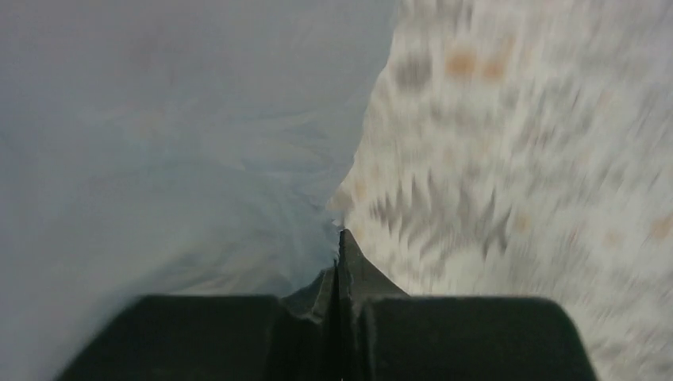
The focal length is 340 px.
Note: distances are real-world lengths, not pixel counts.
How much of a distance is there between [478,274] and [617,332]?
0.123m

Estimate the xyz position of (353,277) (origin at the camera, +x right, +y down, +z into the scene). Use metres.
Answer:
(0.004, 0.023, 0.095)

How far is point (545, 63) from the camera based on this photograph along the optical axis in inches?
15.66

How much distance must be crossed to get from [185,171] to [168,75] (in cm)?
4.8

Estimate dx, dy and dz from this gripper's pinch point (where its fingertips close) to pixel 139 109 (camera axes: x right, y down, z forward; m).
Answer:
(-0.099, -0.061, 0.021)

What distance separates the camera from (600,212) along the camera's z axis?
0.334 m

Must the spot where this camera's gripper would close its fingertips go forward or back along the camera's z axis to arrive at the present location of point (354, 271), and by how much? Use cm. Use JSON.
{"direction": "back", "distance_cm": 5.1}

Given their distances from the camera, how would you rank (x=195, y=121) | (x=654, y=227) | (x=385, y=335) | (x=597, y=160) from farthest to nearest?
(x=597, y=160) > (x=654, y=227) > (x=195, y=121) > (x=385, y=335)

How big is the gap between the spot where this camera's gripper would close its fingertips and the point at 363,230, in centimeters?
26.2

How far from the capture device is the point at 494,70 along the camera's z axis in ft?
1.368

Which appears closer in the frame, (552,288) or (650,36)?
(552,288)

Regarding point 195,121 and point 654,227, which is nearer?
point 195,121

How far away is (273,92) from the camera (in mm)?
170

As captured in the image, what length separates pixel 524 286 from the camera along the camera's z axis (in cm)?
33.6

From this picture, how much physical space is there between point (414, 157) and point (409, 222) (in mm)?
81

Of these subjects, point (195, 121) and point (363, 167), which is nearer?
point (195, 121)

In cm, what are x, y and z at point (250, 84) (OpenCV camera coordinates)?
(-4.4, -5.4, 16.9)

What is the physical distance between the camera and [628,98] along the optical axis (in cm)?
35.7

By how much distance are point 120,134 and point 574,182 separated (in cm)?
39.4

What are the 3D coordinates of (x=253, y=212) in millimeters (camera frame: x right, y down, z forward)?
(-43, 9, 172)

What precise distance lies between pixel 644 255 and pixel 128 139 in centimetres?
42.0

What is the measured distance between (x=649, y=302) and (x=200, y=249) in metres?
0.374

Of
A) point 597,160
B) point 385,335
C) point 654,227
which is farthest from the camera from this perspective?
point 597,160

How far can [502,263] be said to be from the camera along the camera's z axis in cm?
34.9

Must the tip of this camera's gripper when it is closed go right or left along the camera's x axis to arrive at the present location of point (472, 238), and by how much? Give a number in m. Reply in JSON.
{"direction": "right", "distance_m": 0.143}

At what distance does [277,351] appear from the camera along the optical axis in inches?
1.35

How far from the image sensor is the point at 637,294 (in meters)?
0.305
